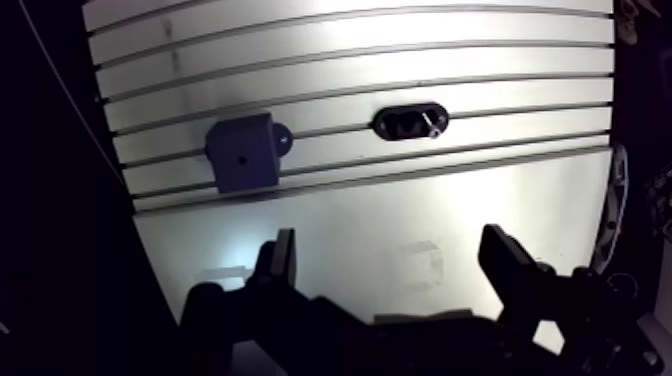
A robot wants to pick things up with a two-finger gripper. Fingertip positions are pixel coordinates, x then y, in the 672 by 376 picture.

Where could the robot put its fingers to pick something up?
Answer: [[419, 102], [424, 149]]

